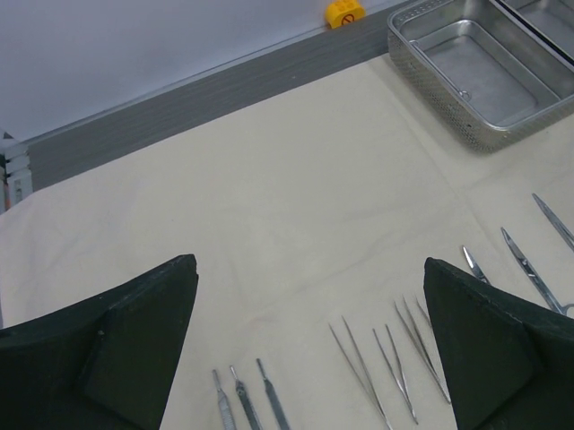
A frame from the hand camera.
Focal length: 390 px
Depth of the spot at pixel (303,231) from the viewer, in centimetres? 49.1 centimetres
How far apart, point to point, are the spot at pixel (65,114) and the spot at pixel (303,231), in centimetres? 44.7 centimetres
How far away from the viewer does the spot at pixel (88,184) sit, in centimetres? 57.6 centimetres
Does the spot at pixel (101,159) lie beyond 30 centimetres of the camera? yes
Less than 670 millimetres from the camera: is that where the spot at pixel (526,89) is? yes
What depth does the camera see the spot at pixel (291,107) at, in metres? 0.582 metres
